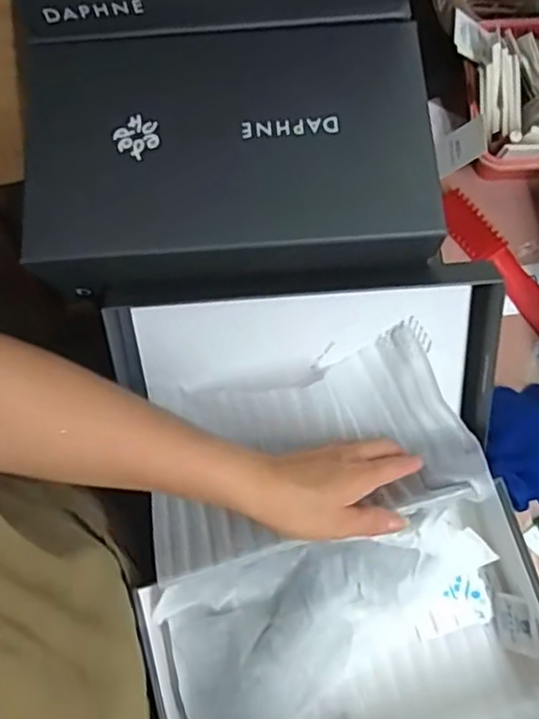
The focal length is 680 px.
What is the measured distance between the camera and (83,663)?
36.6 centimetres

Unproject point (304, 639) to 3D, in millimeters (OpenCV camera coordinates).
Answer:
(26, 205, 508)

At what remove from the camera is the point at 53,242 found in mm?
472

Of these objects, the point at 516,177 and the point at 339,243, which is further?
the point at 516,177

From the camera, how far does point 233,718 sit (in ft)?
1.678

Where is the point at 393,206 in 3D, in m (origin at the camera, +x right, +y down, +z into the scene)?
(0.088, -0.108, 0.472)

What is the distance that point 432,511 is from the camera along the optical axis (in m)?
0.522

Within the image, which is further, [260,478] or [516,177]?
[516,177]

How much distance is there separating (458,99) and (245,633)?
1.784 ft

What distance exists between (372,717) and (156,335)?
0.356 m

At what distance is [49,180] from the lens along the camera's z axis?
48.4 centimetres

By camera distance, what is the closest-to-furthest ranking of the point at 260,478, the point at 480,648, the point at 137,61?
the point at 260,478 < the point at 137,61 < the point at 480,648

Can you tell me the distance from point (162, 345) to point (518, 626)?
1.192 ft

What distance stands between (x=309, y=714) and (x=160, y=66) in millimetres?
525

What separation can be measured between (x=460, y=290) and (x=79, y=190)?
0.300m

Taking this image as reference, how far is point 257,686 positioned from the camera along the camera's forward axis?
509 mm

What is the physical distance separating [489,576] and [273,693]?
0.205 metres

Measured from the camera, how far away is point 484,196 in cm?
70.6

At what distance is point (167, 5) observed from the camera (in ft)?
1.617

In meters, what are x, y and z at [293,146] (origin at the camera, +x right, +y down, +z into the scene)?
(0.018, -0.157, 0.494)

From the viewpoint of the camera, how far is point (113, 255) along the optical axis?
1.557 feet

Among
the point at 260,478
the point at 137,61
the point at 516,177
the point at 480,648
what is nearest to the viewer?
the point at 260,478
